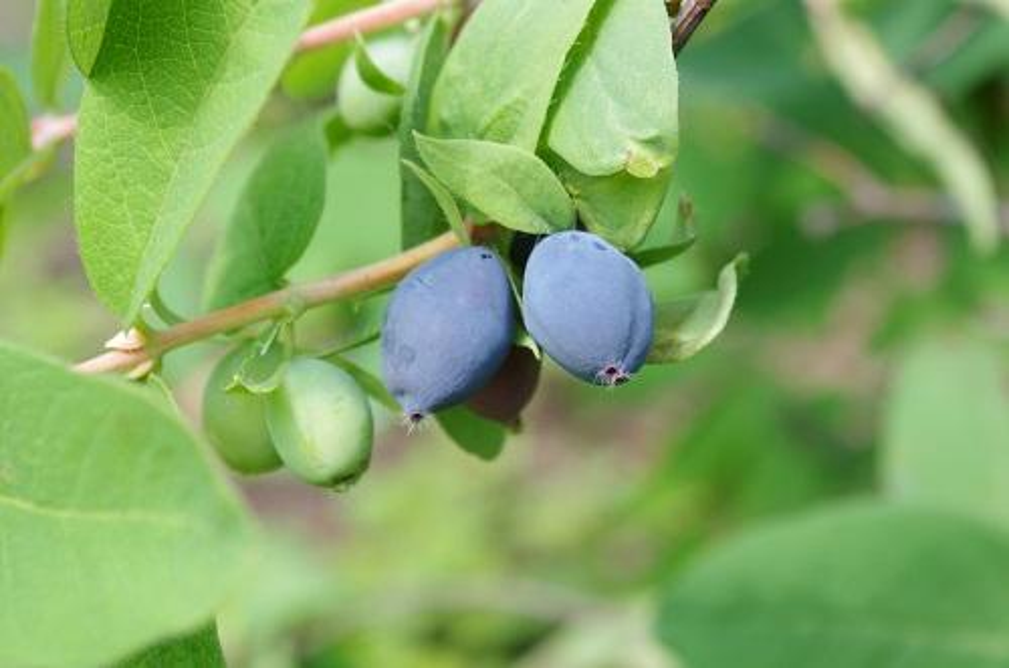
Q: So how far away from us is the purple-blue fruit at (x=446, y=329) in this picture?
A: Its depth is about 21.2 centimeters.
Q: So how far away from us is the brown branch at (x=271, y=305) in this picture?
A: Its depth is about 23.1 centimeters.
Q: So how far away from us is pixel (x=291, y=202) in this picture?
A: Its depth is about 25.0 centimeters.
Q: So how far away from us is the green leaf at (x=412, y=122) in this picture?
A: Its depth is about 22.8 centimeters.
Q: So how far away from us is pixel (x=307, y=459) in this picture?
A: Its depth is about 22.1 centimeters.
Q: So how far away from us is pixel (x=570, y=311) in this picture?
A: Its depth is about 20.8 centimeters.
